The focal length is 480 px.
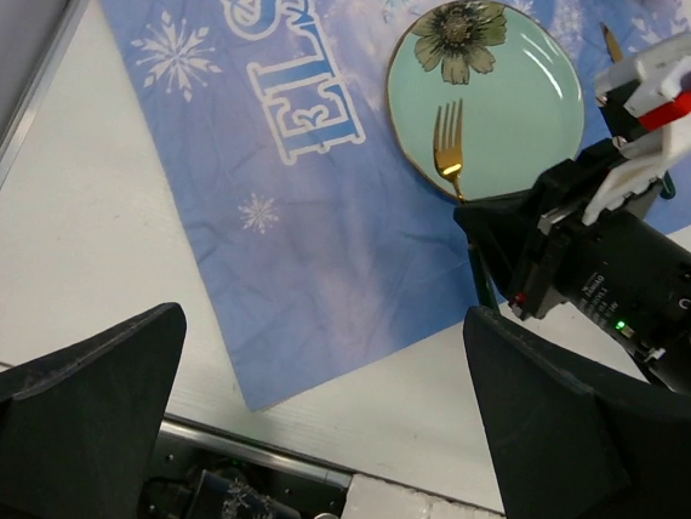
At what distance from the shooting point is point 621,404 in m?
0.071

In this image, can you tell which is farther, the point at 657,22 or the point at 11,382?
the point at 657,22

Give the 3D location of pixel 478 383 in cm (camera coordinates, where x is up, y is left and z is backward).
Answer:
(-3.5, -3.8, -13.5)

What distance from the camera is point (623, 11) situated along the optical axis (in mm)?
494

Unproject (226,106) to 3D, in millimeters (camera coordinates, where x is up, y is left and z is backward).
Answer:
(132, 102, -404)

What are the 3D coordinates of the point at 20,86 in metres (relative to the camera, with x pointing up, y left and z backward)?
(0.145, 0.274, -0.391)

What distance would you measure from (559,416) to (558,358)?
0.015 meters

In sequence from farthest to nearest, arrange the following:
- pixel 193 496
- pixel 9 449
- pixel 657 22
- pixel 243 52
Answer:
pixel 657 22
pixel 243 52
pixel 193 496
pixel 9 449

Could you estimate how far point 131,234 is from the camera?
38.5 cm

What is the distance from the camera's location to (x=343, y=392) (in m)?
0.411

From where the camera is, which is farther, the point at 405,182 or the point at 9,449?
the point at 405,182

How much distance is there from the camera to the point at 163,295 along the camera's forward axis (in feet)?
1.267

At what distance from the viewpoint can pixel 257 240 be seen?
401 millimetres

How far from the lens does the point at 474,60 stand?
1.477ft

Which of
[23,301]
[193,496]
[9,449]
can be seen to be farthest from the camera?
[23,301]

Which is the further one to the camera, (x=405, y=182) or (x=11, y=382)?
(x=405, y=182)

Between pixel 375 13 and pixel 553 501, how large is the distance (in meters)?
0.443

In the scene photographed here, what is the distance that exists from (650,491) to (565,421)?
22 mm

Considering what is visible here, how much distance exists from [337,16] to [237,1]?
90mm

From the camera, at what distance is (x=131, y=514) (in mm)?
113

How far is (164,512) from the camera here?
0.264m

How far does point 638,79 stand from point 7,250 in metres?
0.428

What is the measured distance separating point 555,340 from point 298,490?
27.4 cm
